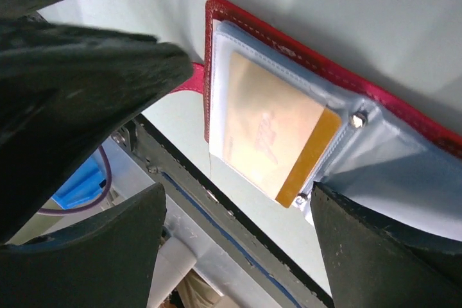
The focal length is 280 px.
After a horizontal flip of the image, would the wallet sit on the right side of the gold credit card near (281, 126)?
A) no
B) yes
A
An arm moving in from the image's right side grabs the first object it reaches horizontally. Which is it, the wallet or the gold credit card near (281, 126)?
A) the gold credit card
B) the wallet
B
